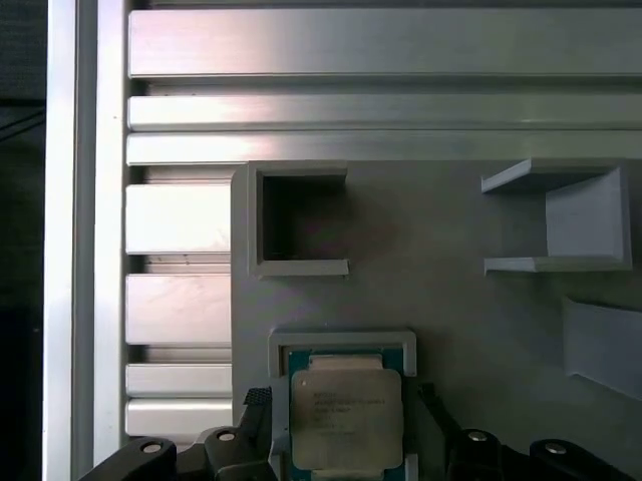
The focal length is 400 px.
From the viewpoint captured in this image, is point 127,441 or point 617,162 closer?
point 617,162

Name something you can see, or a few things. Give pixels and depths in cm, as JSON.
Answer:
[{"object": "cpu", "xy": [346, 426], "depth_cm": 15.1}]

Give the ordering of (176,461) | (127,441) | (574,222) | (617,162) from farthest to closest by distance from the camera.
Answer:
(127,441)
(574,222)
(617,162)
(176,461)

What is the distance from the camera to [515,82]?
17.9cm

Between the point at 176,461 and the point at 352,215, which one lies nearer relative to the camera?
the point at 176,461

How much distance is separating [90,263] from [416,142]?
0.512ft

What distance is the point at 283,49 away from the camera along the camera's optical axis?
0.587 feet

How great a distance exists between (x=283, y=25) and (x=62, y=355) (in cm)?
17.8

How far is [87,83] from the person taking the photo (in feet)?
0.591

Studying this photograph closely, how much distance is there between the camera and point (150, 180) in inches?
7.15

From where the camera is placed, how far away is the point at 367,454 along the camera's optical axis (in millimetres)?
152

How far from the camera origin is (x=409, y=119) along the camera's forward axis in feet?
0.587

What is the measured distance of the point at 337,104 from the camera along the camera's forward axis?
17.9 cm

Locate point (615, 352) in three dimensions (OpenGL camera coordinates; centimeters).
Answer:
(10.7, -3.9, -14.2)

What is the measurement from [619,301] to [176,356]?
19.4 centimetres

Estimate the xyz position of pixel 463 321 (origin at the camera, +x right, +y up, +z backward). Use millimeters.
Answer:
(61, -32, -168)

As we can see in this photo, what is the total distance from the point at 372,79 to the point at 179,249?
11.6 centimetres

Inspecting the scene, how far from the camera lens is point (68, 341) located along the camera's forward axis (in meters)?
0.175
